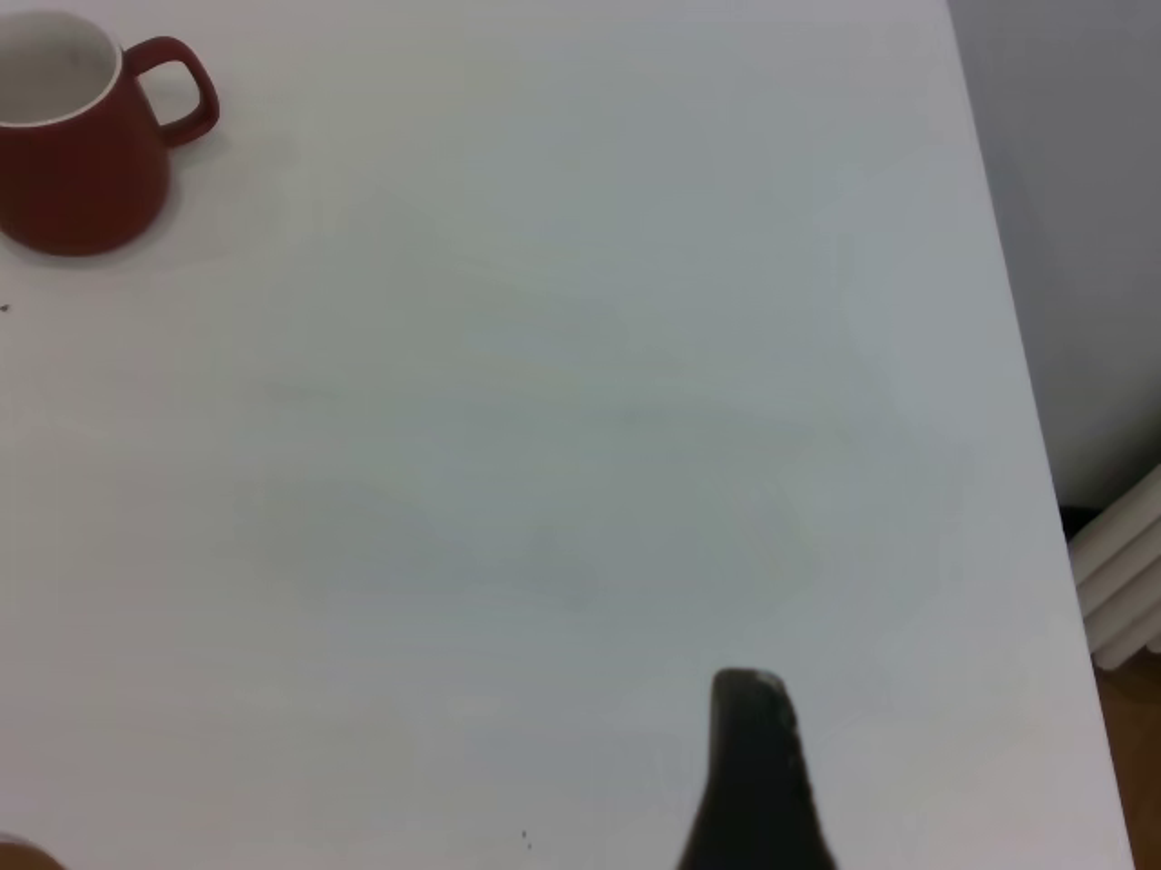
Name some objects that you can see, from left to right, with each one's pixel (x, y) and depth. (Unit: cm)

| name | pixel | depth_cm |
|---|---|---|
| red mug | [84, 160] | 50.4 |
| white radiator | [1116, 560] | 129.7 |

